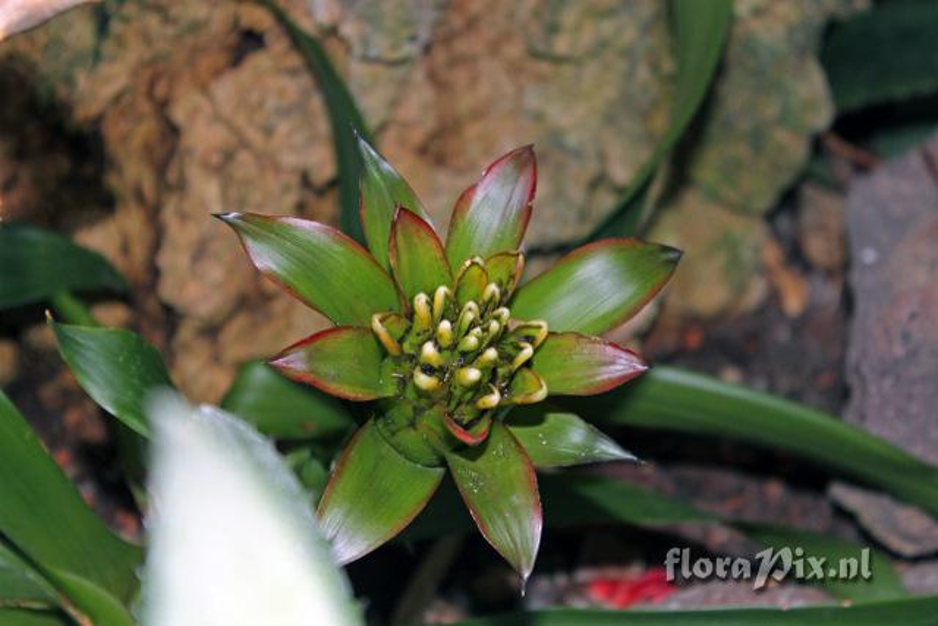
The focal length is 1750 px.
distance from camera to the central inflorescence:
16.6 in.
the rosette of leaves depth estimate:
16.6 in.
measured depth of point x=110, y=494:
23.3 in.
